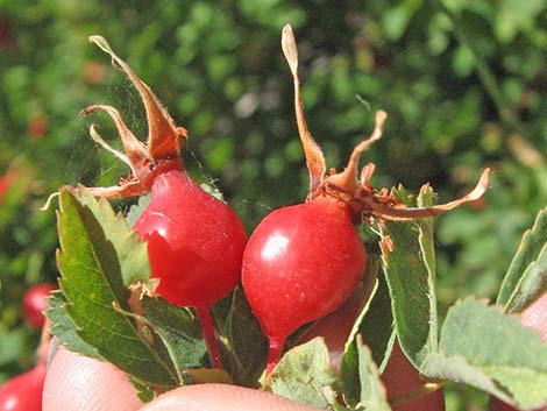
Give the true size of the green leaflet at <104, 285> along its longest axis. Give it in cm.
It comes to about 1.8 cm.
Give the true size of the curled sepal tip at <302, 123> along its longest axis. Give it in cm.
It comes to about 1.5 cm.
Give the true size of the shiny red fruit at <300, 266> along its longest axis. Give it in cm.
It comes to about 1.6 cm.
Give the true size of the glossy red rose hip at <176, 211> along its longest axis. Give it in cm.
It comes to about 3.2 cm.
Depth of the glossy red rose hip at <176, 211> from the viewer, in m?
Depth: 0.152 m.
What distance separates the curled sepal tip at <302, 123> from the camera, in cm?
It's roughly 15.1 cm from the lens.
